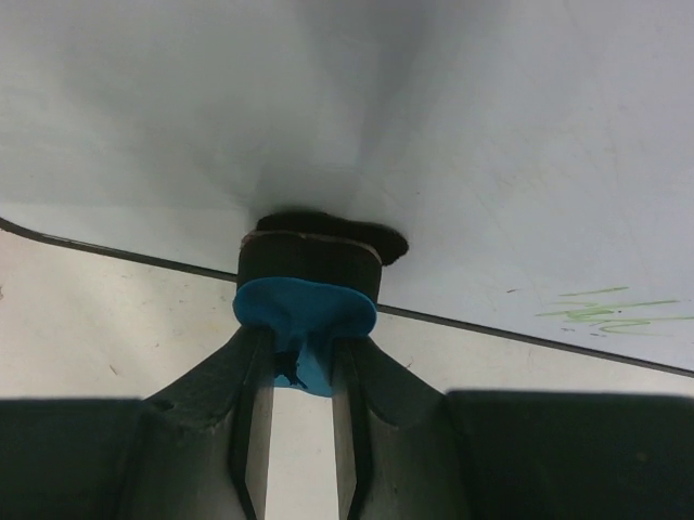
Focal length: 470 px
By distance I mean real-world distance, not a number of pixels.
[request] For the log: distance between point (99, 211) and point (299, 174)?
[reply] Close to 2.5 inches.
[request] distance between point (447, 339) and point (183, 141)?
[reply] About 4.8 inches.
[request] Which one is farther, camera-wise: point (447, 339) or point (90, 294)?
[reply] It would be point (447, 339).
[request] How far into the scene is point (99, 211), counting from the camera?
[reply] It's 5.6 inches away.
